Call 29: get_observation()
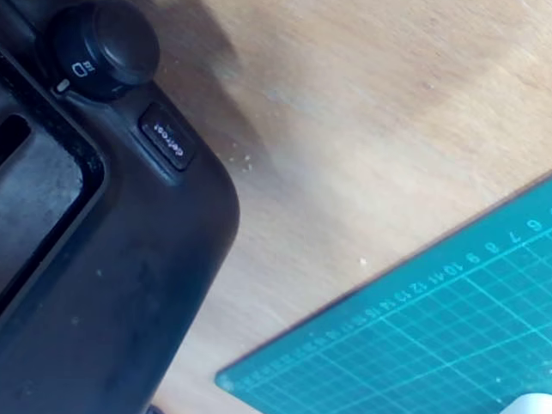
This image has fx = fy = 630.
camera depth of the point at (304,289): 43.9 centimeters
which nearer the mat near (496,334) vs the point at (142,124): The point at (142,124)
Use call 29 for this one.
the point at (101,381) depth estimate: 25.0 centimeters
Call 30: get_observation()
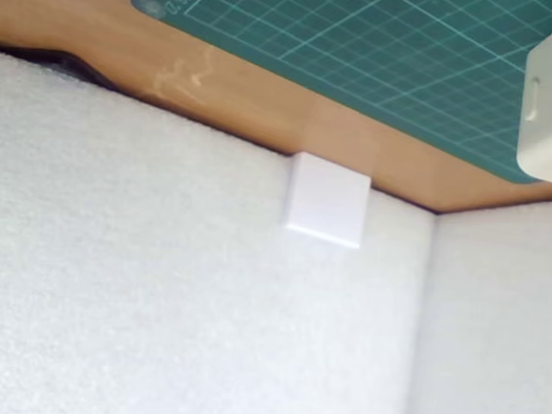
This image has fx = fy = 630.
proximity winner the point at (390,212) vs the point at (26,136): The point at (26,136)
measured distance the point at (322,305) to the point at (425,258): 13.1 centimeters
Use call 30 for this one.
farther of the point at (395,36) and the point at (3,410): The point at (3,410)
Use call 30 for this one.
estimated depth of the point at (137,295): 48.1 centimeters
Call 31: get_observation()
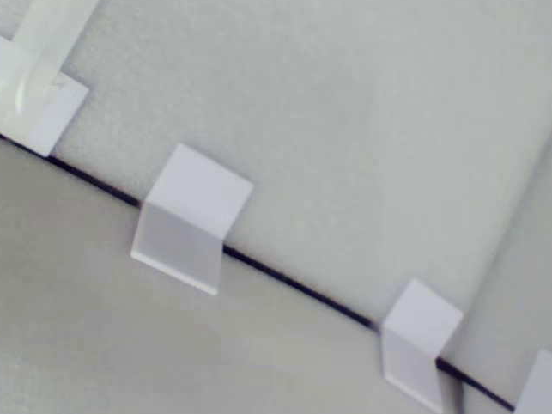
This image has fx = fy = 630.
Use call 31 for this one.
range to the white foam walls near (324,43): 57.2 centimeters
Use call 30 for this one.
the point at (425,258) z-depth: 62.1 centimeters
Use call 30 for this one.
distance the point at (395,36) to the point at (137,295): 27.0 centimeters
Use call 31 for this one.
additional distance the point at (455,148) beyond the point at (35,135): 14.5 centimeters
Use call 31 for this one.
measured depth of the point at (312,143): 58.3 centimeters
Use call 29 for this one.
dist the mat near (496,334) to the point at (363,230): 11.3 centimeters
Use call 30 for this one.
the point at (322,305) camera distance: 55.6 centimeters
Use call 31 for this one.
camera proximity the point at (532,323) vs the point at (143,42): The point at (143,42)
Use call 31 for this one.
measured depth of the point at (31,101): 48.8 centimeters
